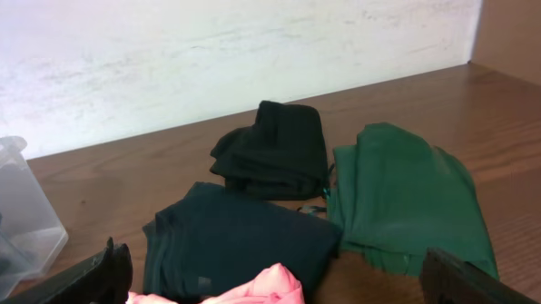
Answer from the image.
Along the direction of approach, how far does the container near 26,231 lie ahead of the tips? Answer in meters. Round it.
0.18 metres.

Give the two-axis move, ignoring depth, that centers the gripper on the pink garment near 264,302. Answer in meters. Round it.
Left: 0.01 metres, down: 0.10 metres.

Need to know: does aligning with the container near 26,231 require a leftward move of the jaws? (yes/no)
Yes.

find the forward offset of the dark green garment near 403,208 from the fingertips along the tool axis
Answer in meters. Round it.
0.15 metres.

How far does the TCP still need to travel forward to reach the level of the black garment near 270,163? Answer in meters. Round it.
0.24 metres.

aim check on the black garment near 270,163, tolerance 0.049 metres
(yes/no)
No.

